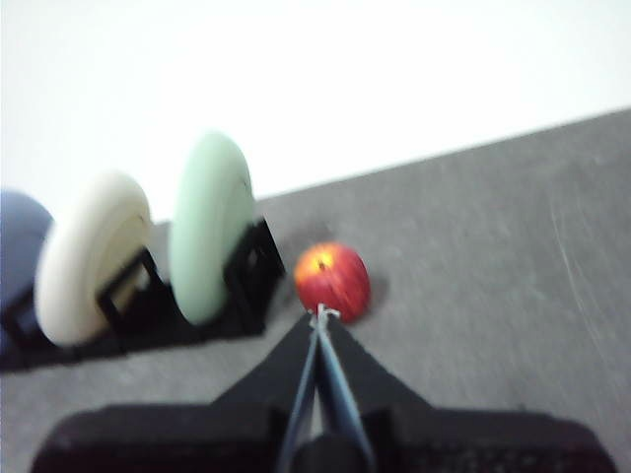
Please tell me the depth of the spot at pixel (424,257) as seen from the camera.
49.1cm
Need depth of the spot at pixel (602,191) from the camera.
50.0cm
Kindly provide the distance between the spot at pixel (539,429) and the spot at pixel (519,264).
40.7cm
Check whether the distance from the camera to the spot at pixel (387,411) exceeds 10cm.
no
